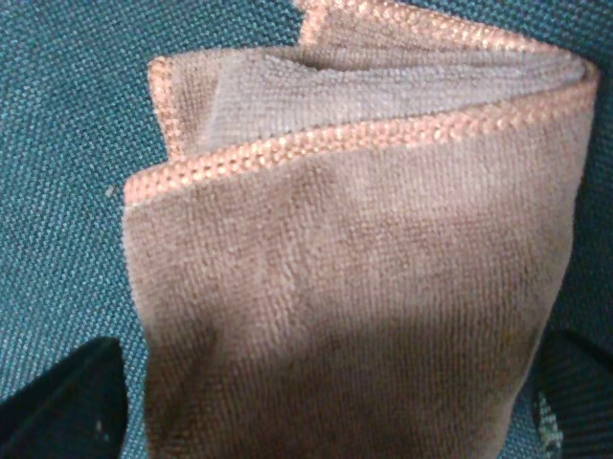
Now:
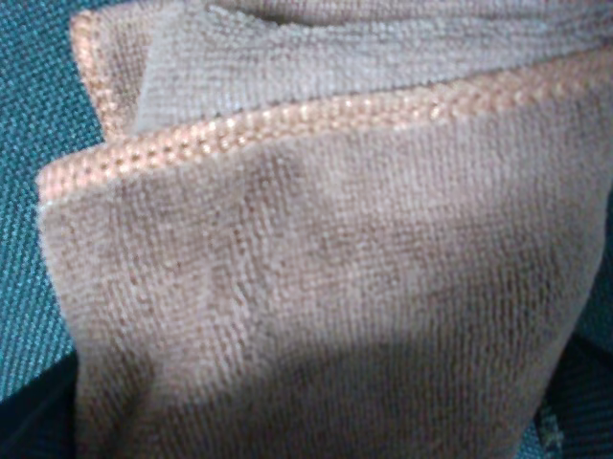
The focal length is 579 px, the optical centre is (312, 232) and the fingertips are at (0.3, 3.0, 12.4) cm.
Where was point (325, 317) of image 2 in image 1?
[351, 292]
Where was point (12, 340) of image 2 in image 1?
[73, 333]
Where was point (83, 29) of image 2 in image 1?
[158, 71]
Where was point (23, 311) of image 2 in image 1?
[85, 306]
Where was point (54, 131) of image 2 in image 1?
[124, 153]
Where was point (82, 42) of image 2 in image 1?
[158, 81]
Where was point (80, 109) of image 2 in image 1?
[148, 135]
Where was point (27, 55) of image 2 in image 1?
[107, 91]
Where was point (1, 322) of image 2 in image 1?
[65, 316]
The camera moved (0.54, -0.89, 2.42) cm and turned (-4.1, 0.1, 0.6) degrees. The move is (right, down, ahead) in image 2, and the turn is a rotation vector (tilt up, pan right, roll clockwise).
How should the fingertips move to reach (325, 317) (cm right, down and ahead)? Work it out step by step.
In image 1: (351, 292)
Lens distortion: small
Without the rotation = (351, 292) rotated by (4.1, -0.1, -0.6) degrees = (350, 250)
Parallax in y = 250 − 317 = -67 px
Pixels from centre = 250 − 232 = 18 px
Depth = (focal length × move down − pixels from centre × move ahead) / parallax = (579 × (-0.89) − 18 × 2.42) / (-67) = (-515.31 − 43.56) / (-67) = -558.87 / (-67) = 8.3 cm
Right of the camera = (x − centre x) × depth / focal length = (325 − 312) × 8.3 / 579 = 0.2 cm
Down from the camera = (y − centre y) × depth / focal length = (317 − 232) × 8.3 / 579 = 1.2 cm
From the fingertips = (right, down, depth) − fingertips = (0.2, 1.2, 8.3) − (0.3, 3.0, 12.4) = (-0.1, -1.8, -4.1) cm
Is that point where the fingertips would close? no
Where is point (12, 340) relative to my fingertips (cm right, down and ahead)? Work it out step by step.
In image 1: (73, 333)
Lens distortion: small
Without the rotation = (73, 333) rotated by (4.1, -0.1, -0.6) degrees = (75, 293)
Parallax in x = 75 − 12 = 63 px
Pixels from centre = 75 − 312 = -237 px
Depth = (focal length × move right − pixels from centre × move ahead) / parallax = (579 × 0.54 − (-237) × 2.42) / 63 = (312.66 − (-573.54)) / 63 = 886.2 / 63 = 14.1 cm
Right of the camera = (x − centre x) × depth / focal length = (12 − 312) × 14.1 / 579 = -7.3 cm
Down from the camera = (y − centre y) × depth / focal length = (340 − 232) × 14.1 / 579 = 2.6 cm
From the fingertips = (right, down, depth) − fingertips = (-7.3, 2.6, 14.1) − (0.3, 3.0, 12.4) = (-7.6, -0.4, 1.7) cm
Is that point where the fingertips would close? no
